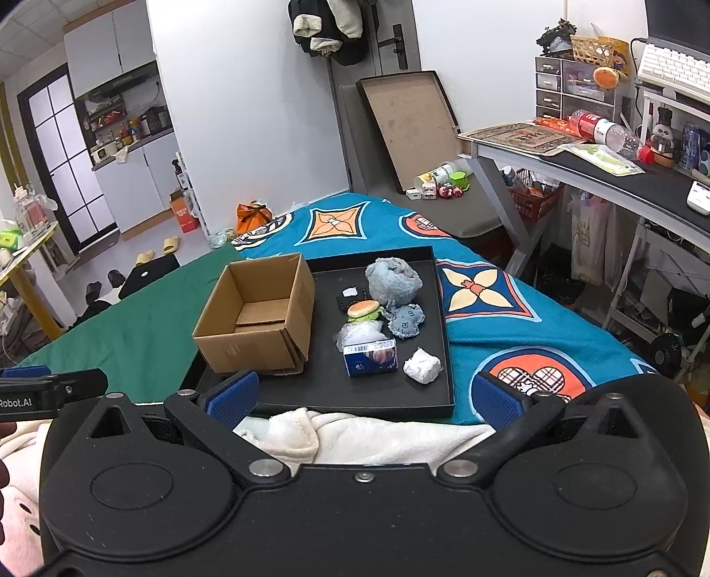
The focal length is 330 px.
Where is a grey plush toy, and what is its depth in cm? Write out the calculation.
Position in the image: (393, 279)
Edges: (372, 263), (411, 301)
Span in the image = sqrt((411 - 372)^2 + (301 - 263)^2) = 54 px
Actual span ≈ 9.0 cm
Distance = focal length * actual span / span in the image = 330 * 9.0 / 54 = 55.0 cm
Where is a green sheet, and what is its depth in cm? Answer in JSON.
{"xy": [141, 343], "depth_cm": 59.6}
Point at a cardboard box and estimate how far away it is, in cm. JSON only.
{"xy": [255, 319], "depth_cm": 57.5}
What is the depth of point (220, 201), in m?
1.71
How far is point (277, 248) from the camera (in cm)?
79.8
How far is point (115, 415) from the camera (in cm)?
6.8
